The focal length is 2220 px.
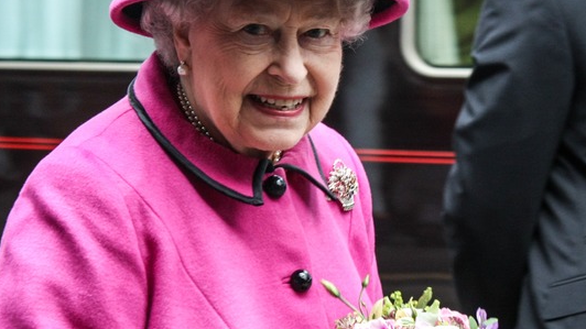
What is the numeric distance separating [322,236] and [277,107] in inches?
17.0

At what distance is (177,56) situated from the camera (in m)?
3.65

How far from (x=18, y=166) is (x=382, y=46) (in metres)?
1.62

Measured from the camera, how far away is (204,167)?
11.5 ft

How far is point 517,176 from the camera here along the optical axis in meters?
5.03

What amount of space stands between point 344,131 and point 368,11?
4.58 metres

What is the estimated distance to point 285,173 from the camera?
12.7 ft

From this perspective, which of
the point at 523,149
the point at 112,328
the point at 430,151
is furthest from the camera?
the point at 430,151

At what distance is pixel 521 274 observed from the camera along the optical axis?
17.0 feet

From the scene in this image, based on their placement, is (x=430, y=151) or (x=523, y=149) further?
(x=430, y=151)

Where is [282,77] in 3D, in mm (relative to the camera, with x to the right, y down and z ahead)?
(-16, -136, 3466)

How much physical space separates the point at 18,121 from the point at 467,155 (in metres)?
4.05

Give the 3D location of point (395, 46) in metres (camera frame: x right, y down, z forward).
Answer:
(0.39, -0.44, 8.35)

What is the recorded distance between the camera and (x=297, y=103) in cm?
357

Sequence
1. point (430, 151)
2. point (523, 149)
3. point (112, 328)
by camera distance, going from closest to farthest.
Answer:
point (112, 328) < point (523, 149) < point (430, 151)

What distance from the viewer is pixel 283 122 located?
353cm

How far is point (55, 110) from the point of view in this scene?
889 cm

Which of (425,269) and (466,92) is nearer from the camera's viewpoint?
(466,92)

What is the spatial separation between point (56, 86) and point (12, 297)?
5.85 metres

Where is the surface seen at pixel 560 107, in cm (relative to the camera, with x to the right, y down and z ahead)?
(60, -13, 496)

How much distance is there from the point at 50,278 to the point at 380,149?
17.4ft

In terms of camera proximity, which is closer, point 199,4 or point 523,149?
point 199,4

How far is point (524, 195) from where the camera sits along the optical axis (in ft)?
16.6
